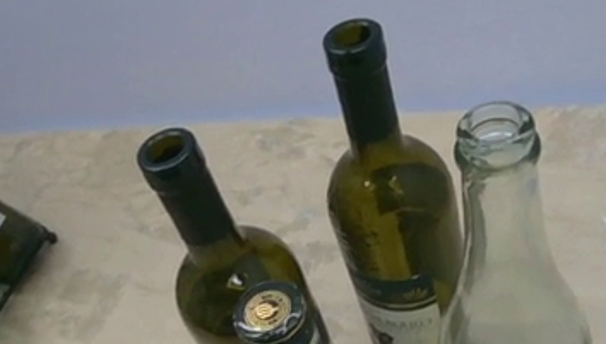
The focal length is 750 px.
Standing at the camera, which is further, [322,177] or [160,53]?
[160,53]

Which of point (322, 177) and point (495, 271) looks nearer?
point (495, 271)

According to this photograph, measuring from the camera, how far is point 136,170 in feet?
2.70

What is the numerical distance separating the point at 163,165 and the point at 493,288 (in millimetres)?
162

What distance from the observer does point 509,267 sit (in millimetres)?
332

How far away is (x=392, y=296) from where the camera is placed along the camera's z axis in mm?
450

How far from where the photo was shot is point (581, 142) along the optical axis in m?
0.69

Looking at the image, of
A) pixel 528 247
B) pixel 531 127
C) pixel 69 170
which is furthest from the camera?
pixel 69 170

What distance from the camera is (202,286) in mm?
390

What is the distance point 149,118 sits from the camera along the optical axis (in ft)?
2.91

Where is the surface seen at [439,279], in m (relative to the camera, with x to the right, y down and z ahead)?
(0.081, 0.066, 0.448)

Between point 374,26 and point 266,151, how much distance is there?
1.399ft

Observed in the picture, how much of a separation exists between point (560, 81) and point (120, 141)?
47.9 cm

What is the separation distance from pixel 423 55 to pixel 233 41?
19.2 centimetres

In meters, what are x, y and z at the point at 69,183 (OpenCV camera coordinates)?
(-0.267, 0.014, 0.838)

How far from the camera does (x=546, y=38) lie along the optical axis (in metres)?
0.69

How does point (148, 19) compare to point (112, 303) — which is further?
point (148, 19)

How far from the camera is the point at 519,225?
1.028 ft

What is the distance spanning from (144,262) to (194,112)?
8.43 inches

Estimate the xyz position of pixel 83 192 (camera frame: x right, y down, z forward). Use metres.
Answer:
(-0.246, 0.023, 0.821)

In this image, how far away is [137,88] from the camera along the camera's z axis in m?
0.86

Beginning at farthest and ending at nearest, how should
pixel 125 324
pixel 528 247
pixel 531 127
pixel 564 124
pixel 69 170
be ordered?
pixel 69 170 > pixel 564 124 > pixel 125 324 > pixel 528 247 > pixel 531 127

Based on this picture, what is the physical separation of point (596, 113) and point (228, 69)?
14.41 inches
